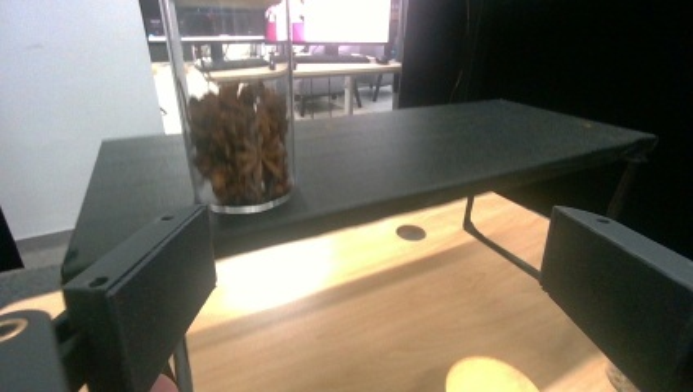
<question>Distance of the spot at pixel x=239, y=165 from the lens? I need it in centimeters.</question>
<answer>That's 15.3 centimeters.</answer>
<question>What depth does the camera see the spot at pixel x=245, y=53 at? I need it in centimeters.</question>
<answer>Roughly 14.1 centimeters.</answer>
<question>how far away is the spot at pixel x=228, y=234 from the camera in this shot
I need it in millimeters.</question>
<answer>143 millimeters, roughly.</answer>
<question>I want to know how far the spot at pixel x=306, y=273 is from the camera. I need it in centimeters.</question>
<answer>41.2 centimeters or so.</answer>
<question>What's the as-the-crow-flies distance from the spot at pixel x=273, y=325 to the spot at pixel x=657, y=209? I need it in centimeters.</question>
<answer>About 68.0 centimeters apart.</answer>
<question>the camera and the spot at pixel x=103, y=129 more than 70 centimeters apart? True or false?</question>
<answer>True</answer>
